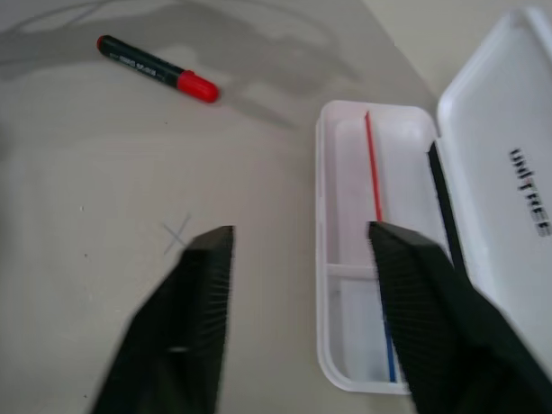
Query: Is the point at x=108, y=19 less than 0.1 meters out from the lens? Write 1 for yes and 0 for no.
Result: 0
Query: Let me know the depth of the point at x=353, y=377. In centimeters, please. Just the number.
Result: 19.4
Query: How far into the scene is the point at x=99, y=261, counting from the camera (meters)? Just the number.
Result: 0.226
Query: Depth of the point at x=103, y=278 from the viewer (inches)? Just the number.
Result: 8.7
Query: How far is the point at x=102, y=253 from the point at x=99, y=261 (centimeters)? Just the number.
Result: 0.6
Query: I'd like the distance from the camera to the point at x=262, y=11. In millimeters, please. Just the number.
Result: 360
